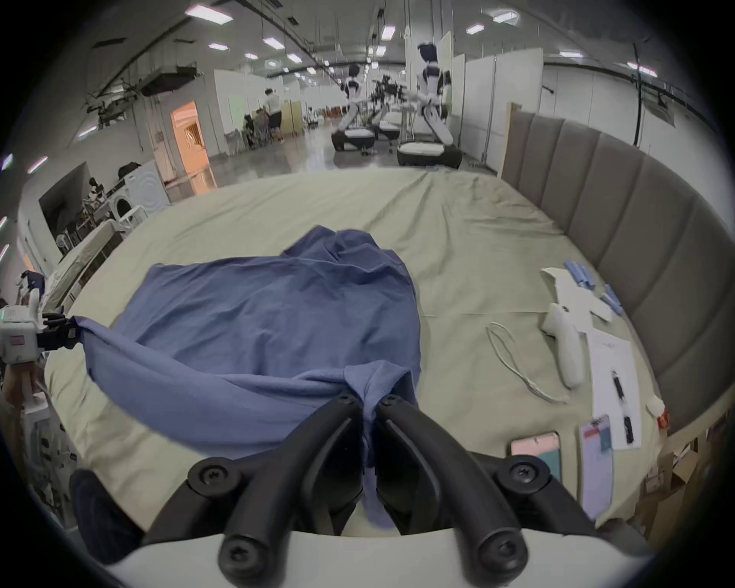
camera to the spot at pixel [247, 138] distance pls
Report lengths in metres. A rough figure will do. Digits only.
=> 5.00
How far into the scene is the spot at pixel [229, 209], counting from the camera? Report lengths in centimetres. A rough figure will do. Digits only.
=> 62
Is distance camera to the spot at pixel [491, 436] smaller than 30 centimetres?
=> yes
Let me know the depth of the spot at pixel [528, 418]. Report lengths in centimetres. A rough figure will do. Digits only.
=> 19
